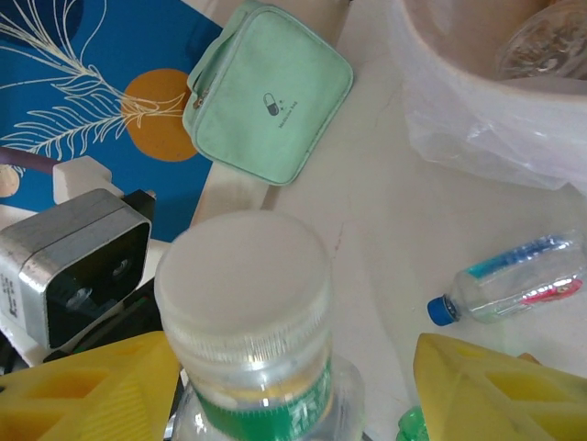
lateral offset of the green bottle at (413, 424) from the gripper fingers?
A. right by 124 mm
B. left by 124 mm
A
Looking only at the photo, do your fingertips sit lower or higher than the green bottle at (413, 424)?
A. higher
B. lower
A
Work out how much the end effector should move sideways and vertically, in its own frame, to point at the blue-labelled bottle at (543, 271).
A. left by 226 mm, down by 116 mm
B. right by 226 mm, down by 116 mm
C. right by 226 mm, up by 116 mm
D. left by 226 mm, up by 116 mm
B
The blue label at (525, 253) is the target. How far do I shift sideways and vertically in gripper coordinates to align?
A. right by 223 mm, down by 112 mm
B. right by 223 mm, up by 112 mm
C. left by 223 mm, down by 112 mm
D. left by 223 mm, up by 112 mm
A
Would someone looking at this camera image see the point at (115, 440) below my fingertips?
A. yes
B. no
A
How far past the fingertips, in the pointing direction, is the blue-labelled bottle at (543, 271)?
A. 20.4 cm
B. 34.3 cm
A
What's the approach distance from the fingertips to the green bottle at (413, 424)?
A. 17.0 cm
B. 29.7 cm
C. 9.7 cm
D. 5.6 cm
A
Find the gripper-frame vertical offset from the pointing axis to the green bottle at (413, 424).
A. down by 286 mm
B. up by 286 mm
A
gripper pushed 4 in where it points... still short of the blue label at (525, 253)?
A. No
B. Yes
B
